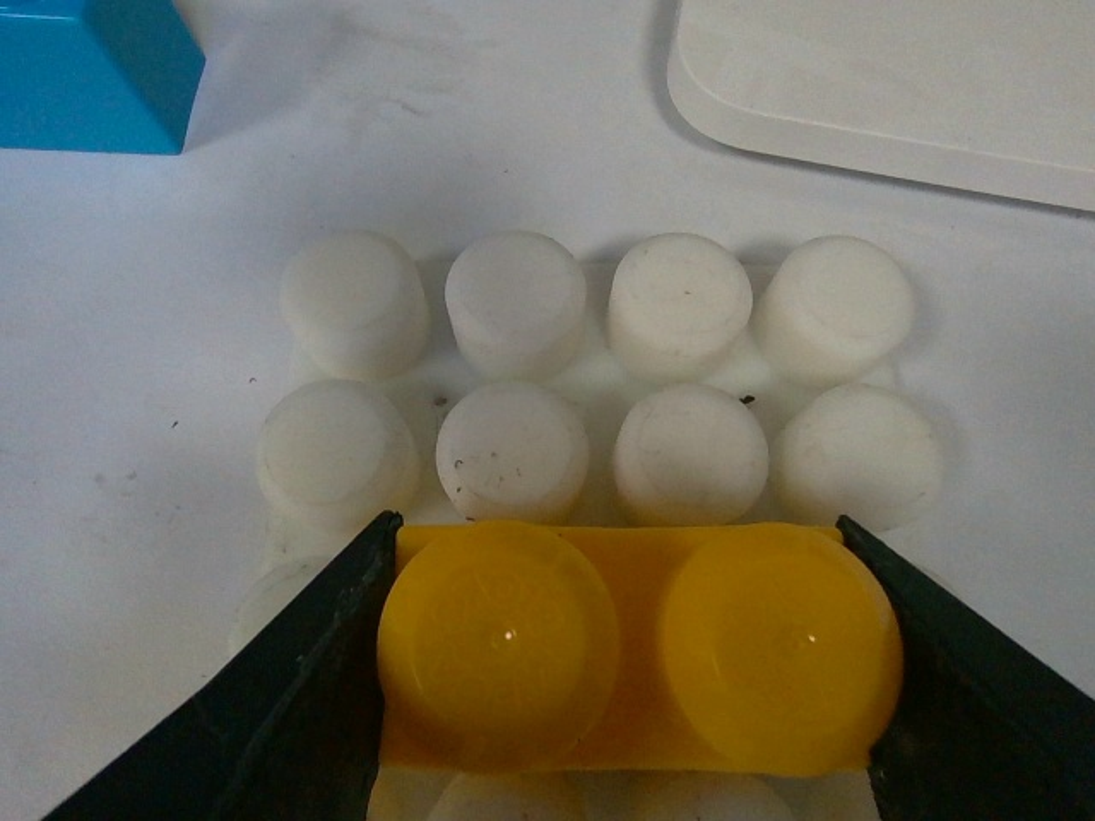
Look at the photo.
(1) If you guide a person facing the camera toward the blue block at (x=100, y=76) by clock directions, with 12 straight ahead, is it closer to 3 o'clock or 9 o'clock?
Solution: 3 o'clock
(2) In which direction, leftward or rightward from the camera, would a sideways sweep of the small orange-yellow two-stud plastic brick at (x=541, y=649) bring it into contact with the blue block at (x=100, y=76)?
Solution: leftward
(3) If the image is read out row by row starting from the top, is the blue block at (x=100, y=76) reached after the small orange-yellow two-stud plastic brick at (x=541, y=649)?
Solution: no
